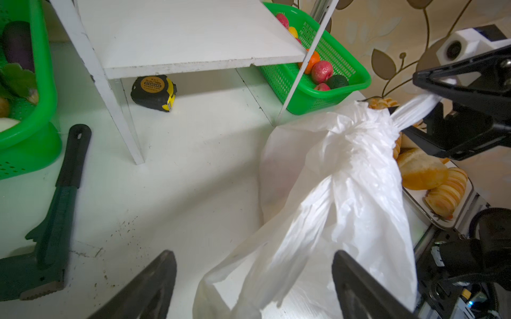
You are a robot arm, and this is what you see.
<question>If the tape measure at (x=153, y=92) were knocked directly away from the dark wrench at (x=55, y=206), would it slide toward the right or left edge of the picture?
(a) right (b) left</question>
<answer>(a)</answer>
<question>If the camera may only move in a straight line, which of the dark wrench at (x=55, y=206) or the tape measure at (x=153, y=92) is the shorter trip to bump?
(a) the dark wrench (b) the tape measure</question>
<answer>(a)</answer>
<question>Sorting items by how far they are from the camera, closest first, does the tape measure at (x=153, y=92) come after the dark wrench at (x=55, y=206)?
(a) yes (b) no</question>
<answer>(a)</answer>
<question>Would a rightward swipe starting at the dark wrench at (x=55, y=206), as seen by the camera, head toward the tape measure at (x=153, y=92)?
(a) no (b) yes</question>
<answer>(b)</answer>
